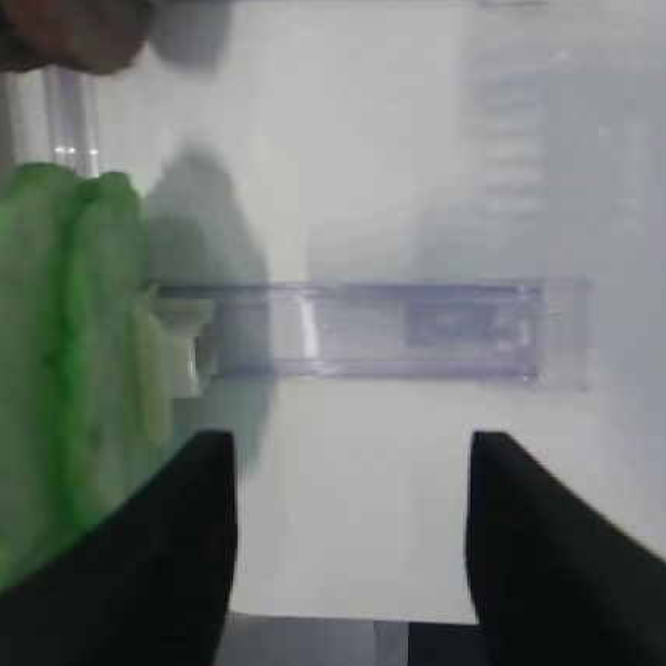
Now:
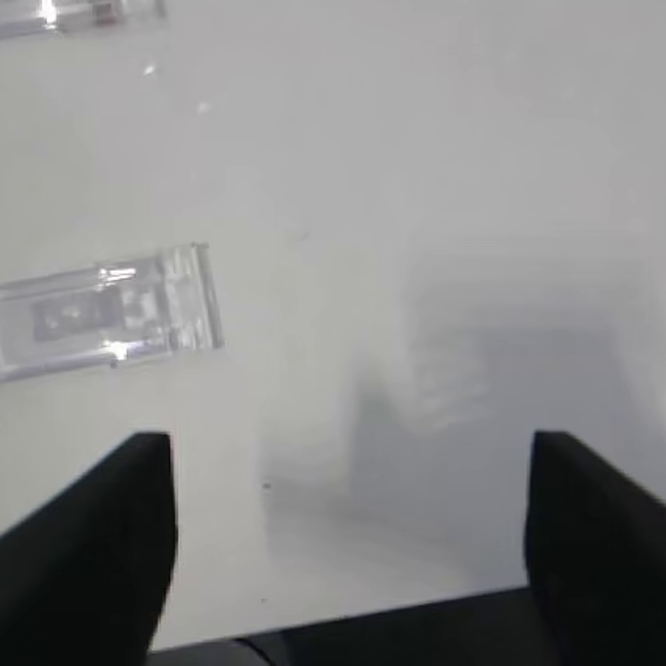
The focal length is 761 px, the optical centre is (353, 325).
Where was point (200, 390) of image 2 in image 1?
[555, 419]
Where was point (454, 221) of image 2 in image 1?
out of view
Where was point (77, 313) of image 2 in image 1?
[452, 325]
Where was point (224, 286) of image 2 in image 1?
[603, 327]
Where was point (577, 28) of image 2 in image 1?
out of view
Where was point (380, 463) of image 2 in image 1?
out of view
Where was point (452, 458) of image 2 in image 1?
out of view
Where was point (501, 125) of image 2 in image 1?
out of view
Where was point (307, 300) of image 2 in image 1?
out of view
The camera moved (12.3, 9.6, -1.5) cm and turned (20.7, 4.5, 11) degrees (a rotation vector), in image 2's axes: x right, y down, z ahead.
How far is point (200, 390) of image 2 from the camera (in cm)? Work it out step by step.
Same point in image 1: (555, 419)
Lens distortion: small
With the camera's turn undone = (555, 419) rotated by (-20.7, -4.5, -11) degrees = (554, 677)
Shift in x = 554 - 200 = 354 px
Pixels from centre = 554 - 353 = 201 px
Depth = (focal length * move right - pixels from centre * move ahead) / shift = (761 * 12.3 - 201 * (-1.5)) / 354 = (9360.3 - (-301.5)) / 354 = 9661.8 / 354 = 27.3 cm
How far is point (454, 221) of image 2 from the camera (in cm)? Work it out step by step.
Same point in image 1: out of view, so can't triangulate
Depth ≈ 28.2 cm
